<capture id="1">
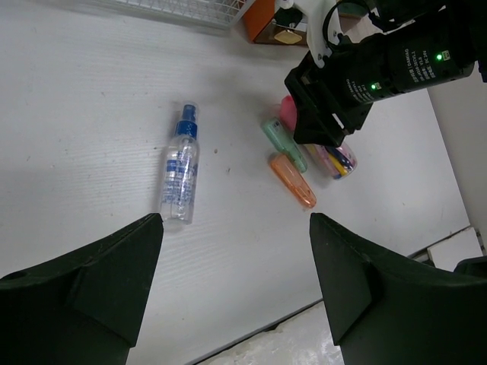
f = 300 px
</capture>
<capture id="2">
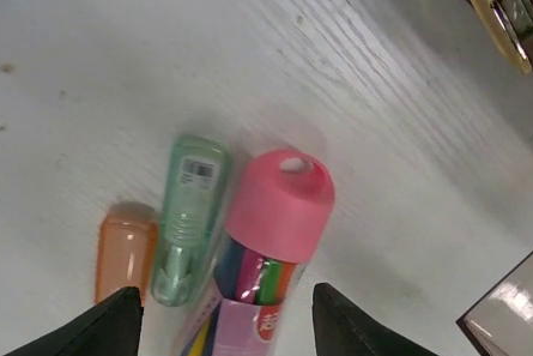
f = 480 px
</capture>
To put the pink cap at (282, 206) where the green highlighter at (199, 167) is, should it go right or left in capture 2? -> left
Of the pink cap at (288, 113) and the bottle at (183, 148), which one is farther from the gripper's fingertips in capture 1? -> the pink cap
